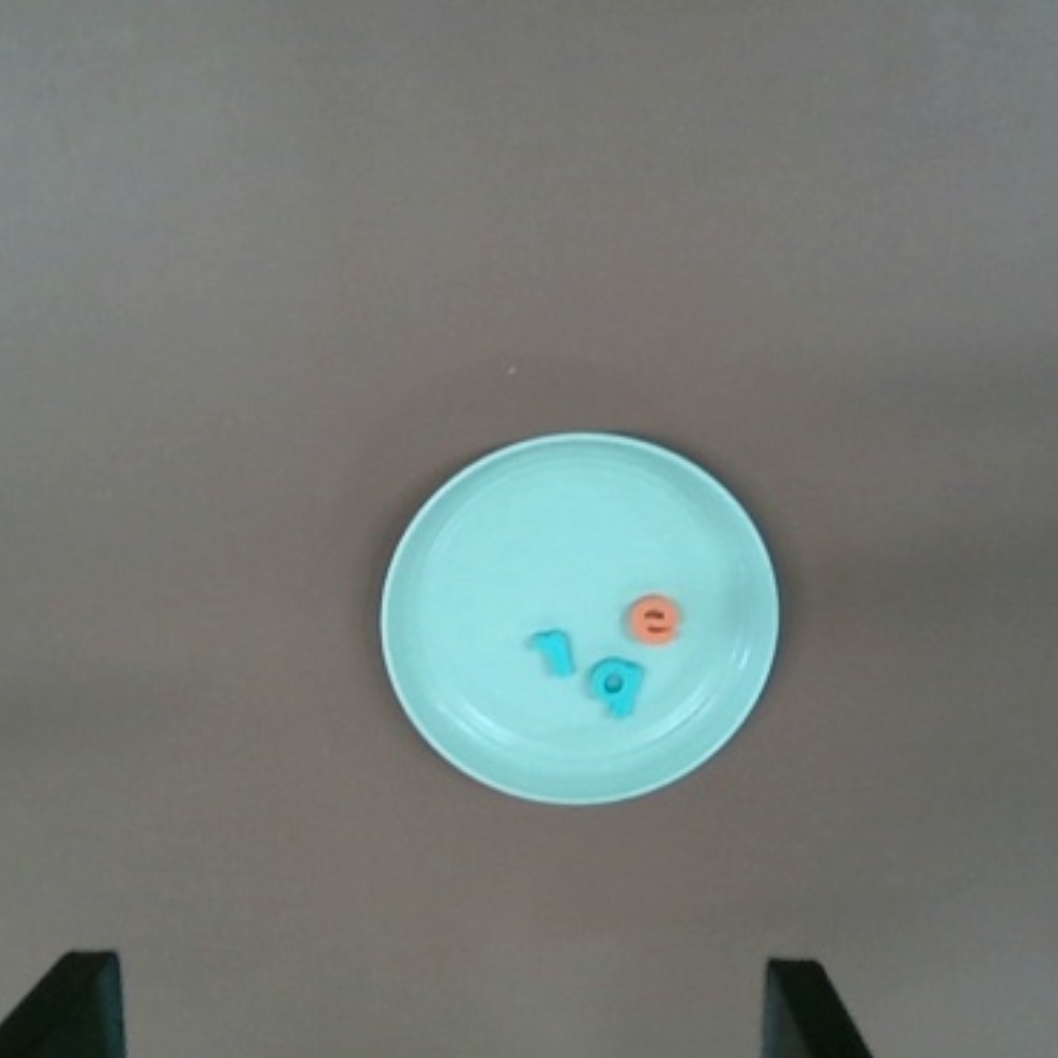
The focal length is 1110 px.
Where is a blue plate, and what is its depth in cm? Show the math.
Position in the image: (554, 534)
Edges: (383, 618), (777, 618)
Span in pixels = 777 - 383 = 394 px
Actual span ≈ 19.7 cm
Distance from the camera = focal length × actual span / span in pixels = 1110 × 19.7 / 394 = 55.5 cm
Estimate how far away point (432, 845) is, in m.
0.621
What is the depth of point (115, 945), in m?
0.642
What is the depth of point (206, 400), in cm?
53.9
